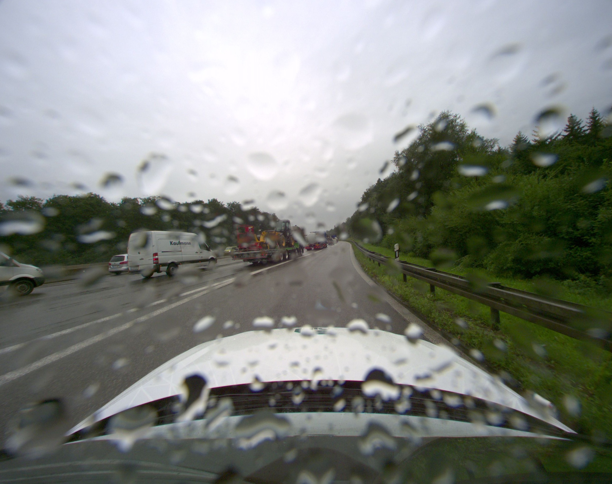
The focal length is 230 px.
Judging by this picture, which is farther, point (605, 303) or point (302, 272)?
point (302, 272)

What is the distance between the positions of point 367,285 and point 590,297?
5248 millimetres

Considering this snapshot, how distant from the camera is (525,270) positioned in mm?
8083

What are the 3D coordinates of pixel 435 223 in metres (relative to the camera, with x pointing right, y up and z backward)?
(7.89, 1.08, -14.47)

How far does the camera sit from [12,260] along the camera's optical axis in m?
9.72

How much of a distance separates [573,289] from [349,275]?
6498mm

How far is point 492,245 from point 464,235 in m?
1.84

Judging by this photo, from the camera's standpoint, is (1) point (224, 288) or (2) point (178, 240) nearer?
(1) point (224, 288)

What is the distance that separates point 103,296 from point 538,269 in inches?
585

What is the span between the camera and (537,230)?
880cm

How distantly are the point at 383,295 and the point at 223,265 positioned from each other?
1458cm

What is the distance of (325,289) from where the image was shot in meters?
7.08

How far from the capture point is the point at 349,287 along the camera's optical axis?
7275 millimetres

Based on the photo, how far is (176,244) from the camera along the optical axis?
13.8m

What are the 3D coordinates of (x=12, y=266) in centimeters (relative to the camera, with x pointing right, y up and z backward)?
(-1258, -107, -966)

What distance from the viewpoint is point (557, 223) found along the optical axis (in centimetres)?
818

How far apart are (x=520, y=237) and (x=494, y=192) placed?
4.15 metres

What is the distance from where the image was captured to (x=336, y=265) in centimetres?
1414

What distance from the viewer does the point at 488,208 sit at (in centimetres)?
999

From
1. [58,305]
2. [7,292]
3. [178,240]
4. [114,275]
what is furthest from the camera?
[114,275]

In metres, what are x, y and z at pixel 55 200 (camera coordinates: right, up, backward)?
(-74.48, 11.40, -66.96)

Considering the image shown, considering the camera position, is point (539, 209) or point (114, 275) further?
point (114, 275)

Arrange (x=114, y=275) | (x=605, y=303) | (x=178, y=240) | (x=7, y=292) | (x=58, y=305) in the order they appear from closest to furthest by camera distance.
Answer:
(x=605, y=303)
(x=58, y=305)
(x=7, y=292)
(x=178, y=240)
(x=114, y=275)
